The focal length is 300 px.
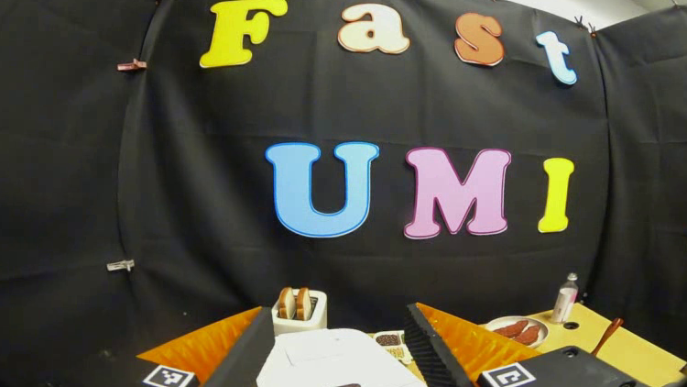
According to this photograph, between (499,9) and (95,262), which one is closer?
(95,262)

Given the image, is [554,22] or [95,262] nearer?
[95,262]

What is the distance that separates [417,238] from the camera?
849 millimetres

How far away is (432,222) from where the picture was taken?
841 mm

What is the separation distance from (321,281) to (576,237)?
0.89 m

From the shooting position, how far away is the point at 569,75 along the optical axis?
0.73 m

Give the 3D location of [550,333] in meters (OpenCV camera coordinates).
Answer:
(0.635, 0.497, 0.633)

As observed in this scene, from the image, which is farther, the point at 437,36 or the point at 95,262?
the point at 437,36

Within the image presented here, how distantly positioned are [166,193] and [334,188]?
0.54 m

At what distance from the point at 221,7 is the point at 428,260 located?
3.963 ft

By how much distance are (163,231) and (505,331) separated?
1.09 m

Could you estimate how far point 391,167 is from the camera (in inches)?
33.28

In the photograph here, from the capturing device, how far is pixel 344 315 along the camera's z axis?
852 millimetres

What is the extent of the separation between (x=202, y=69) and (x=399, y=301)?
1.06 m

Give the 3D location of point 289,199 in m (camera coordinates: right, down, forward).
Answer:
(-0.154, 0.020, 0.833)

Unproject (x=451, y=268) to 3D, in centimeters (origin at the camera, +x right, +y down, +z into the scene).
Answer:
(33.2, 26.4, 83.6)

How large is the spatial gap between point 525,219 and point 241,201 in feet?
2.87

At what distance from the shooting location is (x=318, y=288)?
846mm

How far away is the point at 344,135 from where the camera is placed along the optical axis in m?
0.84

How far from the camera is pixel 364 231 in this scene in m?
0.85

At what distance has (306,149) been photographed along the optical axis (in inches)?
32.68
